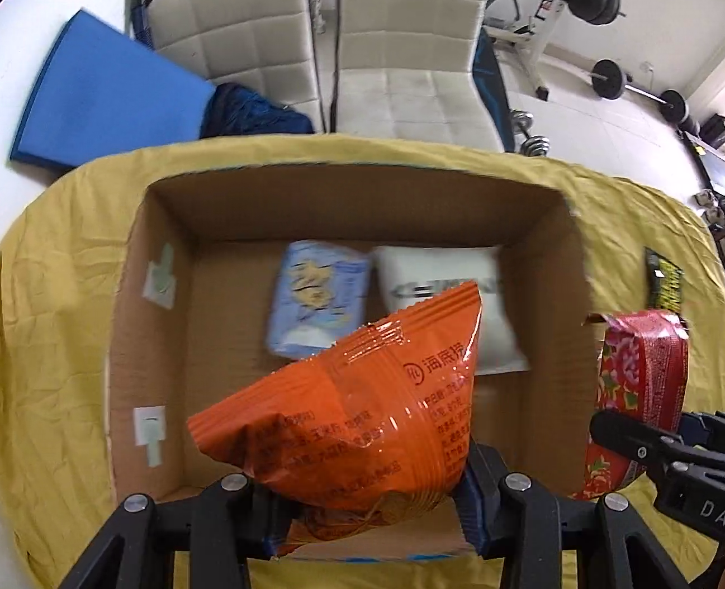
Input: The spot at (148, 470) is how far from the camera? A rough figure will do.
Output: About 20 cm
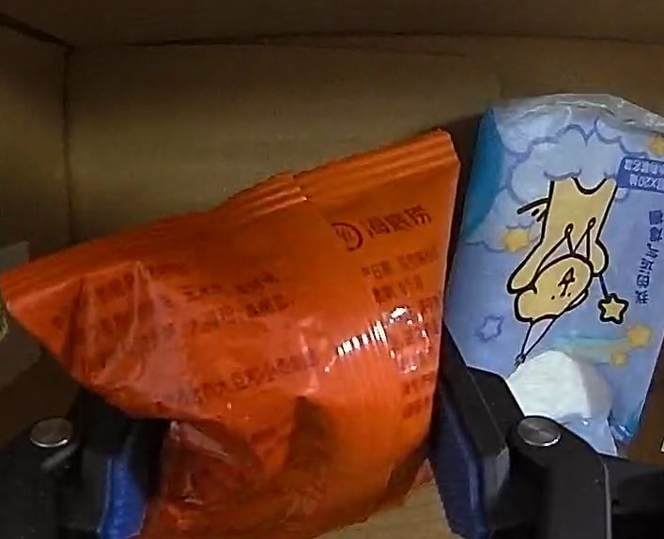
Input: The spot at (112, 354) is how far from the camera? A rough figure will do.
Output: About 7 cm
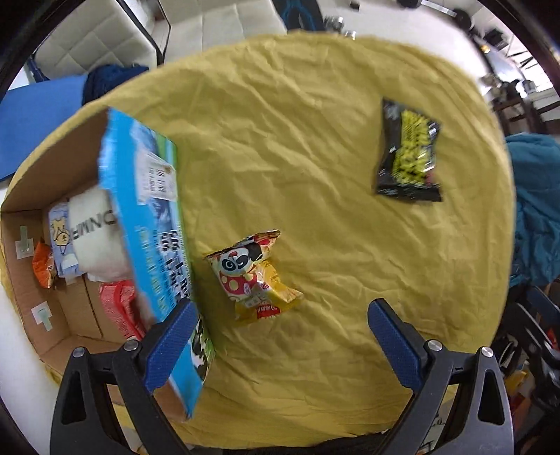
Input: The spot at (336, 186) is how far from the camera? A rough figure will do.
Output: About 21 cm
